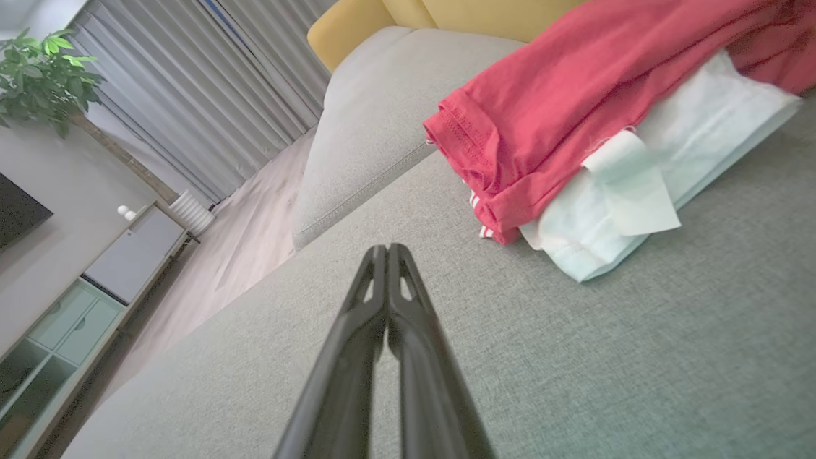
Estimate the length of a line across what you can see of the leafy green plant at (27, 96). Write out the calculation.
Physical size ≈ 72.2 cm
Edge pixels: (0, 124), (71, 54)
Apparent size = √((71 - 0)² + (124 - 54)²) = 100 px
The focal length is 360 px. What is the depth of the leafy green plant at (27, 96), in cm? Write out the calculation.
Distance from the camera = focal length × physical size / apparent size = 360 × 72.2 / 100 = 259.9 cm
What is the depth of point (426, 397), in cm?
6.1
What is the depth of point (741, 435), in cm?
10.8
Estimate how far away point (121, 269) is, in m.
2.259
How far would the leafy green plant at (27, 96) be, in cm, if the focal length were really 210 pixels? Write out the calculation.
Distance from the camera = focal length × physical size / apparent size = 210 × 72.2 / 100 = 151.6 cm
